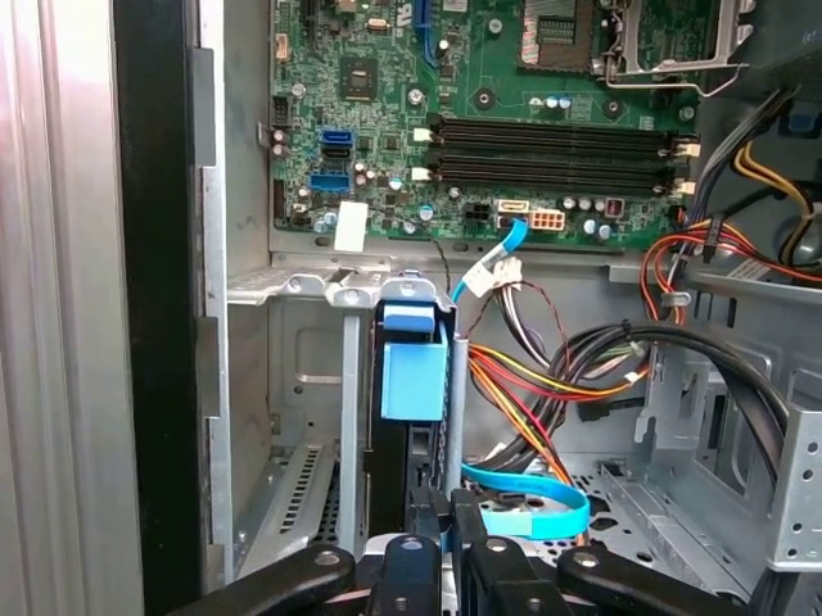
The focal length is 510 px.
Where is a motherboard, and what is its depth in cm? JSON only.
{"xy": [460, 116], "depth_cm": 28.9}
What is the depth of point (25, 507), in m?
0.341
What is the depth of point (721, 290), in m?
0.267
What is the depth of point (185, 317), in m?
0.147
